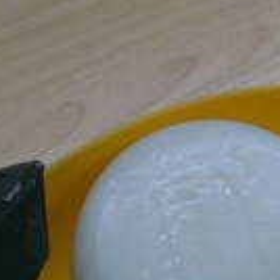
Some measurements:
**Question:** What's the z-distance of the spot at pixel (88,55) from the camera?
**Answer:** 18.8 centimeters

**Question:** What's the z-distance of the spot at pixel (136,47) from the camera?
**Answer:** 19.0 centimeters

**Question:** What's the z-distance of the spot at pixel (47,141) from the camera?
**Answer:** 17.3 centimeters

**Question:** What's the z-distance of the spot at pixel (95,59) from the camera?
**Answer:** 18.7 centimeters

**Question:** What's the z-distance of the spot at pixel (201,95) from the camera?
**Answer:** 18.0 centimeters

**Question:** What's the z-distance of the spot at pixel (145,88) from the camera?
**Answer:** 18.1 centimeters

